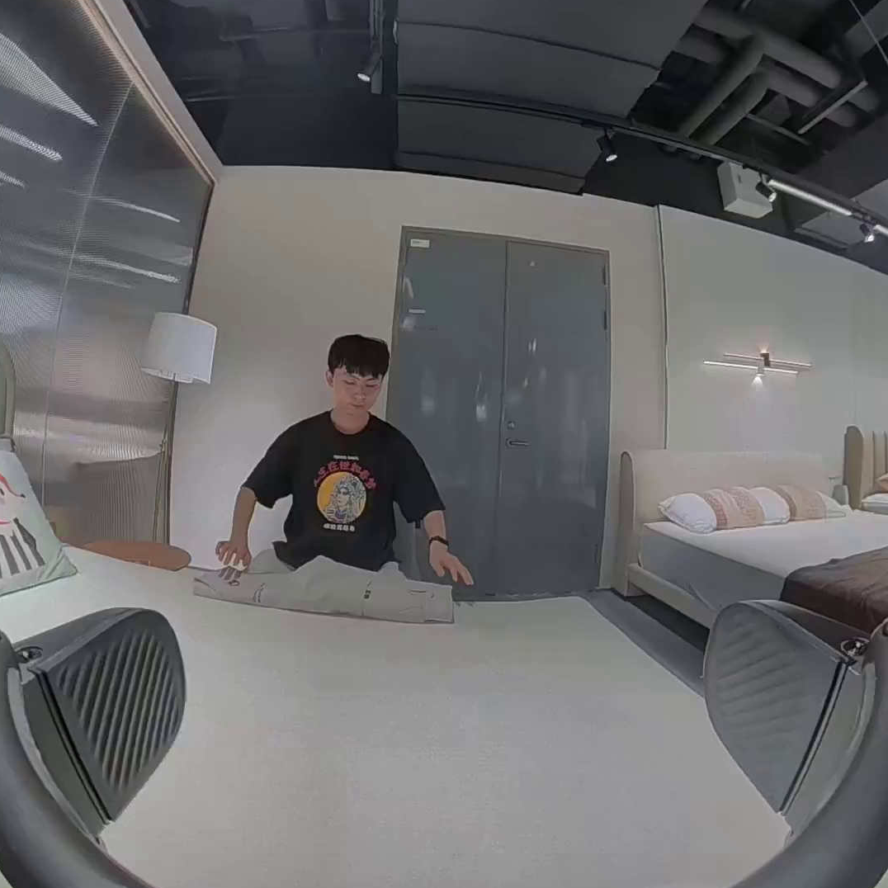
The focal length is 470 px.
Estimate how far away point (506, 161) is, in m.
2.91
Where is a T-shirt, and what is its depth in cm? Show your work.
Pixel: (345, 481)
Edge pixels: (285, 520), (420, 457)
Span in pixels = sqrt((420 - 285)**2 + (520 - 457)**2) = 149 px
Actual span ~ 50.1 cm
Distance = focal length * actual span / span in pixels = 470 * 50.1 / 149 = 158.0 cm
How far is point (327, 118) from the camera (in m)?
3.04
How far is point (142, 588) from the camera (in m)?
0.96
